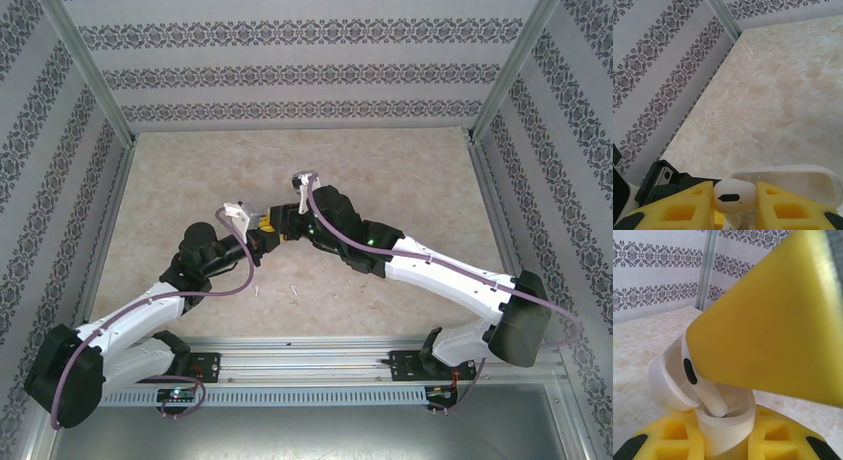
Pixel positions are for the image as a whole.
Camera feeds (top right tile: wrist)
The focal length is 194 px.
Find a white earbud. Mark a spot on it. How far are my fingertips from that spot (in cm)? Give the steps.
Where the fingertips would meet: pixel (735, 192), depth ≈ 9.3 cm
White earbud: pixel (733, 196), depth ≈ 7.9 cm
Forward = object depth − fingertip depth = 7.9 − 9.3 = -1.4 cm
Right of the fingertips ≈ -0.1 cm
Down from the fingertips ≈ -0.4 cm
Distance = √(forward² + right² + down²) = √((-1.4)² + (-0.1)² + (-0.4)²) = 1.5 cm
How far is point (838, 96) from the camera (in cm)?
39.3
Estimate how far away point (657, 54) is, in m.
0.607
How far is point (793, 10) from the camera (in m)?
0.585
